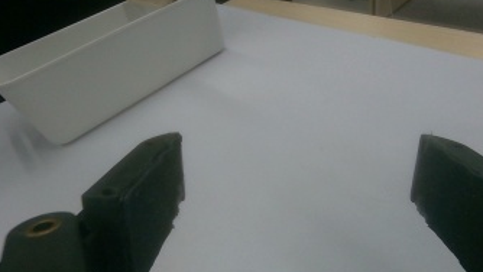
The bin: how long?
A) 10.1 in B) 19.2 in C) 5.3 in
A)
